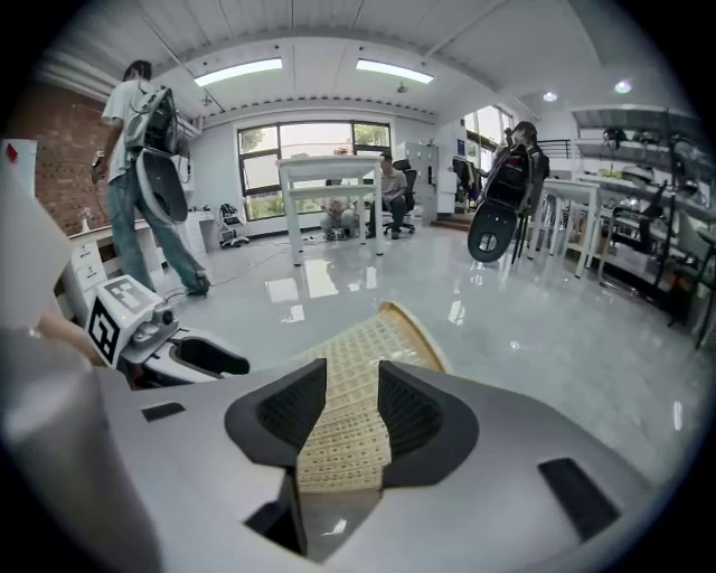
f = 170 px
Input: what is distance between the point at (278,232) and the point at (252,147)
I need it in meters.
Output: About 2.09 m, straight-line.
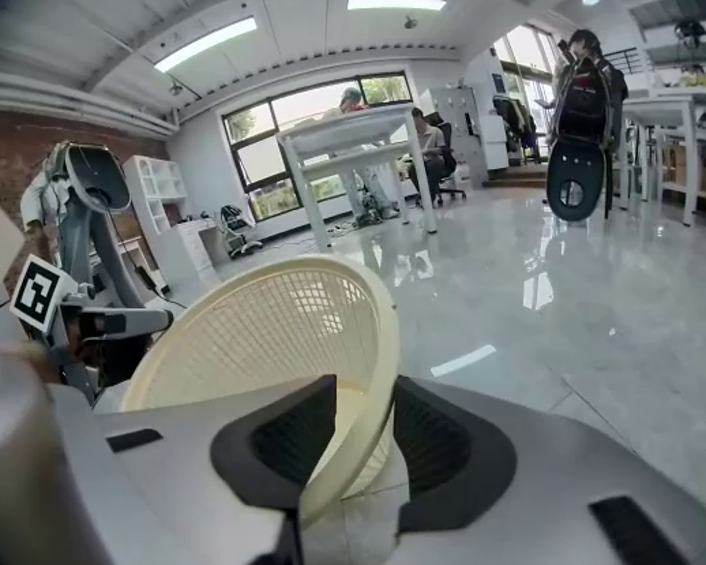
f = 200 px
Input: what is distance between the point at (532,318) and the point at (360,214)
I need it in meters.
Output: About 2.04 m, straight-line.
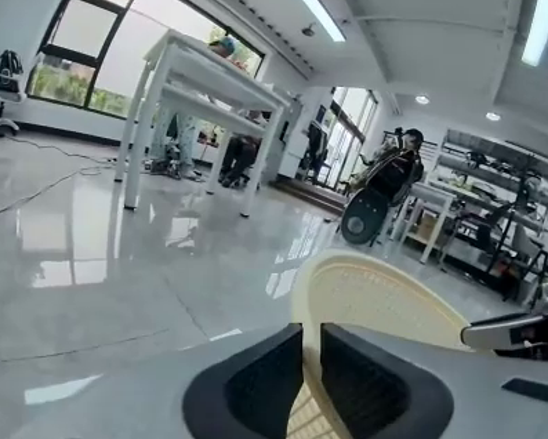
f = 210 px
Input: what is distance between the point at (181,174) and the point at (391,36)
I need it in meters.
Output: About 3.40 m, straight-line.
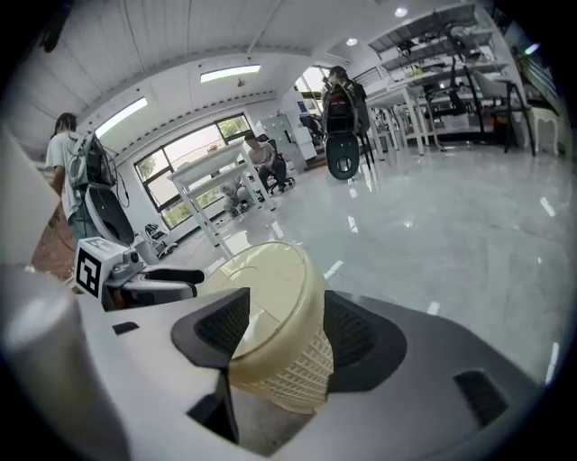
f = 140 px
Input: what is distance between the point at (357,188) and the point at (390,245)
I need it in meters.
Output: About 0.70 m, straight-line.
